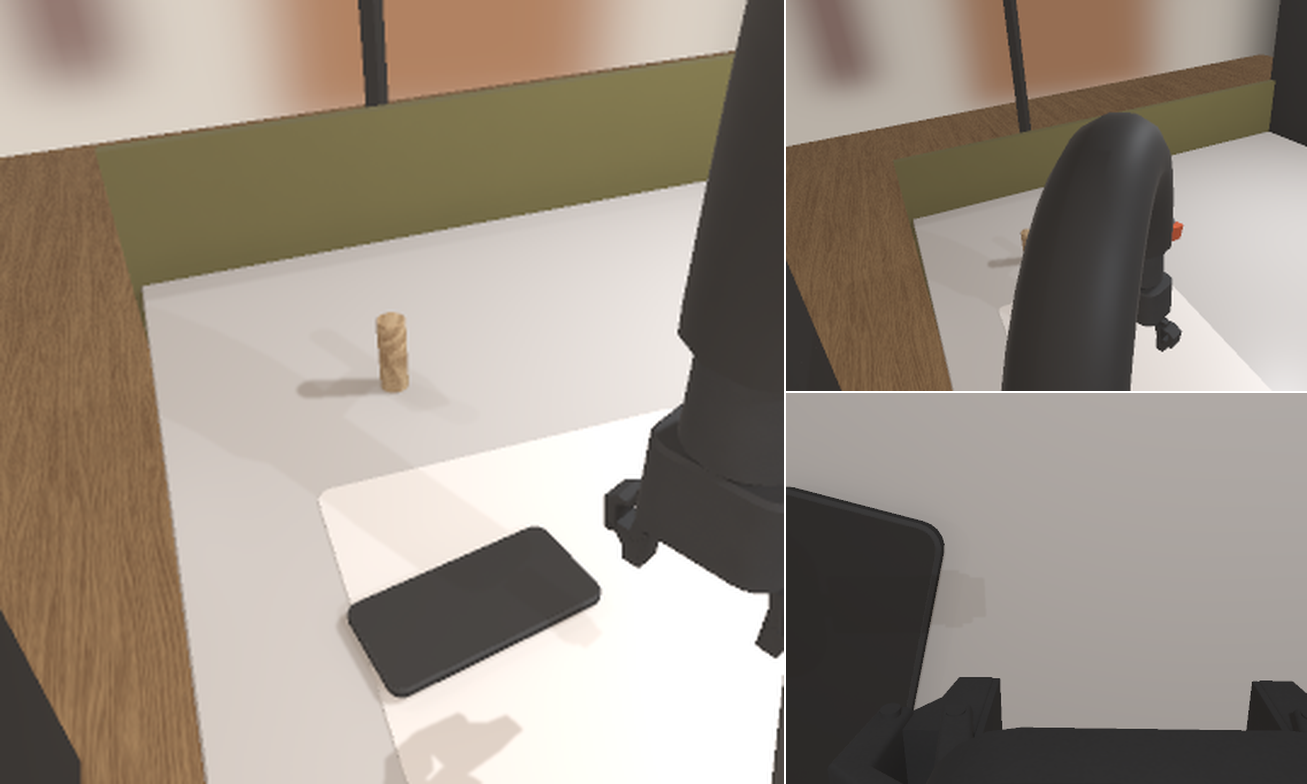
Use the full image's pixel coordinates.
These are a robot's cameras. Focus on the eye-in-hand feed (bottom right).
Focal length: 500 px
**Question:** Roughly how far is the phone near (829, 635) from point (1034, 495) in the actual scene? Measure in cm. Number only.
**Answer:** 11.2

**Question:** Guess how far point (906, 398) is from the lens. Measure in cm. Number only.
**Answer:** 20.2

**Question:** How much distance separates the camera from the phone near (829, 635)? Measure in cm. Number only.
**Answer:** 23.2

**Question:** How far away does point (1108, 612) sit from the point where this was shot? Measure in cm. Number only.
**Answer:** 22.5

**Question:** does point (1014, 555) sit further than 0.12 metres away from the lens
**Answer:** Yes

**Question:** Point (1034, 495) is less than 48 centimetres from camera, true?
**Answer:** Yes

